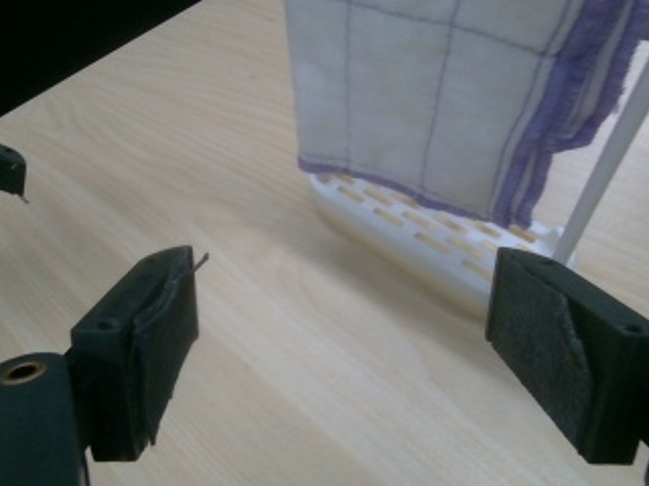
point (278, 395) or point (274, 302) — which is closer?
point (278, 395)

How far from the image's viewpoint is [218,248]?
11.38 inches

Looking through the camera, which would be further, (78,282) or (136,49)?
(136,49)

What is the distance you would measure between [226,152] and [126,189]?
8.2 centimetres

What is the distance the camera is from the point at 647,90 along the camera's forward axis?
0.143 m

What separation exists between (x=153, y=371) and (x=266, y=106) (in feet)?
1.120

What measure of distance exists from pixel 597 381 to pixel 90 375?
0.258 ft

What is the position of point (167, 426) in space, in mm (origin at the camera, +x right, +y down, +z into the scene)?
(-80, 94, 220)

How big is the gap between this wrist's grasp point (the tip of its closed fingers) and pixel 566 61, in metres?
0.103

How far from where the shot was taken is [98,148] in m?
0.373

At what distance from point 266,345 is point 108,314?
0.181 meters

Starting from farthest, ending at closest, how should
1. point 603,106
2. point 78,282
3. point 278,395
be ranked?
point 78,282 > point 278,395 > point 603,106

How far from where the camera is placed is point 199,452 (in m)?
0.211

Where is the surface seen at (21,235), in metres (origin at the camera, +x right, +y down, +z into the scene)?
(-0.227, -0.005, 0.317)

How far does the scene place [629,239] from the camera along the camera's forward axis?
0.259m

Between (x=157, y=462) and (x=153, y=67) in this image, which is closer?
(x=157, y=462)

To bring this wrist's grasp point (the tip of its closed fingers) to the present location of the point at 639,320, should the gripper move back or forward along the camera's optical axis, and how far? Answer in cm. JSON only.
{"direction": "back", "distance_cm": 4.1}

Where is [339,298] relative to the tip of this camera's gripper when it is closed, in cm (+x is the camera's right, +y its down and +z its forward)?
(0.6, 2.6, 14.3)

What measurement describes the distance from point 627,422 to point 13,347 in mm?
305

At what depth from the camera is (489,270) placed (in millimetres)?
242

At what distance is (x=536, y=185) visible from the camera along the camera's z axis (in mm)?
190

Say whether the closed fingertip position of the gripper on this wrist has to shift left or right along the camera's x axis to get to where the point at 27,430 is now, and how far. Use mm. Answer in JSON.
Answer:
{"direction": "left", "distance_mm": 38}

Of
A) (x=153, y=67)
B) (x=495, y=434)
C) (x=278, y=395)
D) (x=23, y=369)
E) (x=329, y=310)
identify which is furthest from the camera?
(x=153, y=67)

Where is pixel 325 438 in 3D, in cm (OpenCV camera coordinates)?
(0.0, 9.3, 20.9)

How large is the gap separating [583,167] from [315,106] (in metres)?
0.191

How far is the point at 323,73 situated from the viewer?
0.207m

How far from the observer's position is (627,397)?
70 mm
